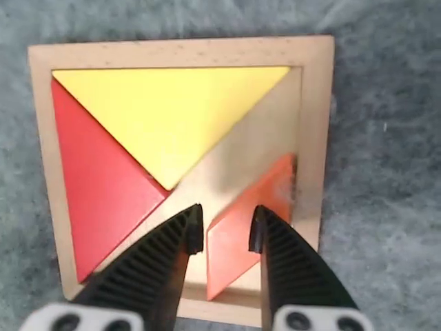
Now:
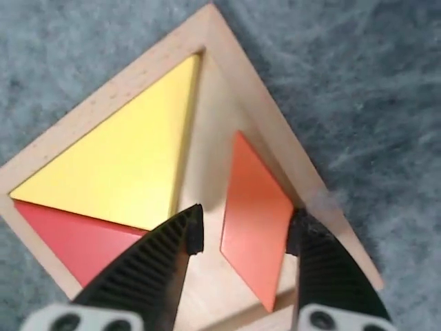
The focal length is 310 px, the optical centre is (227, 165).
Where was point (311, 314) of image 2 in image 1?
on the gripper
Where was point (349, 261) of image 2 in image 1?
on the gripper
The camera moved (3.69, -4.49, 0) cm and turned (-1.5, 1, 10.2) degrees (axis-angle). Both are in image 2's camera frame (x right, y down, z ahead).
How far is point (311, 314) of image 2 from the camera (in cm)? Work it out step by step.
Same point in image 1: it moves with the camera, so can't triangulate
Depth ≈ 7.4 cm
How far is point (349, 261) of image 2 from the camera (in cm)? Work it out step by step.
Same point in image 1: it moves with the camera, so can't triangulate
Depth ≈ 9.7 cm
